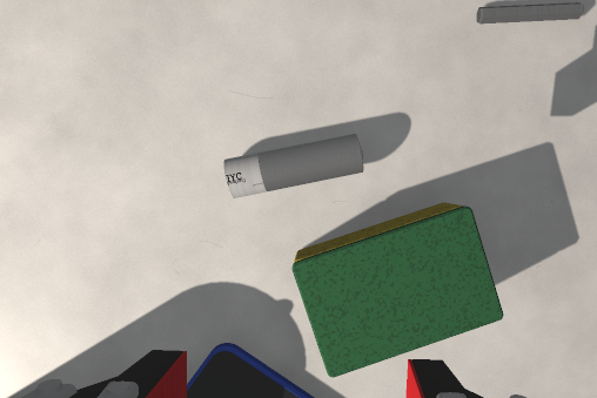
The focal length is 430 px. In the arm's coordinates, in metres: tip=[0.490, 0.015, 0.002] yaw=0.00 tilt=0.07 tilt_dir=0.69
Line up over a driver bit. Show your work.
Driver bit: at (529, 13)
Going straight down, the gripper lands at: (305, 306)
Error right in the image: about 0.115 m
Error up in the image: about 0.154 m
Image right, in the arm's axes = (cos(yaw), sin(yaw)) = (cos(0.00), sin(0.00)) = (1.000, 0.000)
Image up, in the arm's axes = (-sin(yaw), cos(yaw)) = (0.000, 1.000)
Move = error right * image right + error up * image up = 0.115 * (1.000, 0.000) + 0.154 * (0.000, 1.000) = (0.115, 0.154) m
Goal = tip + move = (0.490, 0.015) + (0.115, 0.154) = (0.605, 0.169) m
Distance to move = sqrt(0.115^2 + 0.154^2) = 0.192 m
Lined up already (within 0.02 m)? 0.192 >= 0.02, so no
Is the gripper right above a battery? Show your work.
Battery: at (293, 166)
Going straight down, the gripper lands at: (305, 306)
Error right in the image: about -0.009 m
Error up in the image: about 0.066 m
Image right, in the arm's axes = (cos(yaw), sin(yaw)) = (cos(0.00), sin(0.00)) = (1.000, 0.000)
Image up, in the arm's axes = (-sin(yaw), cos(yaw)) = (0.000, 1.000)
Move = error right * image right + error up * image up = -0.009 * (1.000, 0.000) + 0.066 * (0.000, 1.000) = (-0.009, 0.066) m
Goal = tip + move = (0.490, 0.015) + (-0.009, 0.066) = (0.481, 0.081) m
Distance to move = sqrt((-0.009)^2 + 0.066^2) = 0.067 m
Lined up (within 0.02 m)? 0.067 >= 0.02, so no
